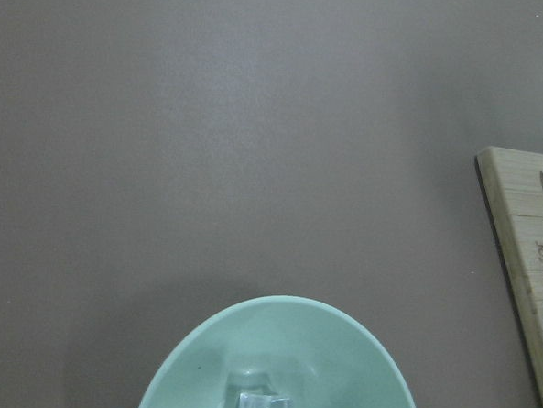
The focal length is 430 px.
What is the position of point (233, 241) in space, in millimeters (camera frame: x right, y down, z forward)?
(-24, 23, 262)

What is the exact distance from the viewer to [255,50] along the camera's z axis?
0.326 meters

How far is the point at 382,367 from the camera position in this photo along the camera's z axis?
211mm

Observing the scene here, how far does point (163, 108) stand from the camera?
0.279 metres

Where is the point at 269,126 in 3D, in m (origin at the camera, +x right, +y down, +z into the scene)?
(-0.001, -0.056, 0.305)

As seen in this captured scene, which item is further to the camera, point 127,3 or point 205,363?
point 127,3

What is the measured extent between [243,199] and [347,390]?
127 millimetres

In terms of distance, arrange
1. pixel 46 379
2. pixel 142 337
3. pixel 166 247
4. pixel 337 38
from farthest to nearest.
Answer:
pixel 337 38
pixel 166 247
pixel 142 337
pixel 46 379

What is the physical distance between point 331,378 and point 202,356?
71 millimetres

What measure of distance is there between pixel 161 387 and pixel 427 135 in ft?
0.951

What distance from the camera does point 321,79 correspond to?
34.1cm

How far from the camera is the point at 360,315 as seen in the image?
0.903 feet

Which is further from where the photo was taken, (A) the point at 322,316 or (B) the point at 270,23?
(B) the point at 270,23

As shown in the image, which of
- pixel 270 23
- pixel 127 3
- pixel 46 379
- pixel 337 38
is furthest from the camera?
pixel 337 38

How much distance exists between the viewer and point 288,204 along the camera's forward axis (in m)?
0.287

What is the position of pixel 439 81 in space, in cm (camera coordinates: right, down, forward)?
(15.6, -11.4, 39.6)

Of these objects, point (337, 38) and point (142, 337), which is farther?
point (337, 38)

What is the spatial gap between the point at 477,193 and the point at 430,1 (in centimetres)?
21.7

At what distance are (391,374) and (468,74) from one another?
0.325m

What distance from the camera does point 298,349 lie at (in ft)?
0.737

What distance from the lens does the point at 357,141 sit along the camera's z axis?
0.330 metres

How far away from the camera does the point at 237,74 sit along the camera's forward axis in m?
0.312

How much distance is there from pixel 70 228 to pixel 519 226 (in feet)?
1.065
